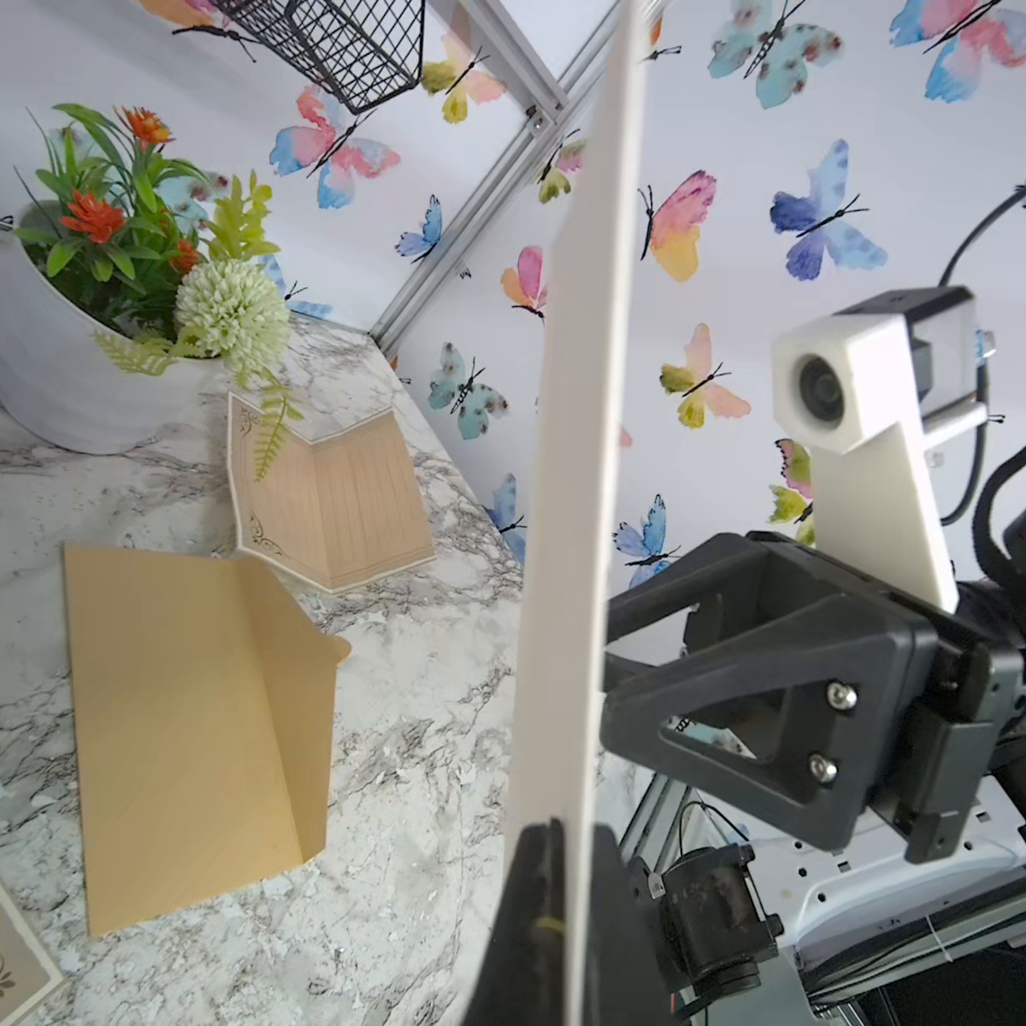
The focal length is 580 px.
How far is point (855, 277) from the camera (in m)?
0.67
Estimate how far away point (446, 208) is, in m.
0.81
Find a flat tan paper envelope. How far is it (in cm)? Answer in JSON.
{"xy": [189, 711], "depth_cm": 37.0}
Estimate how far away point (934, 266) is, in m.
0.63
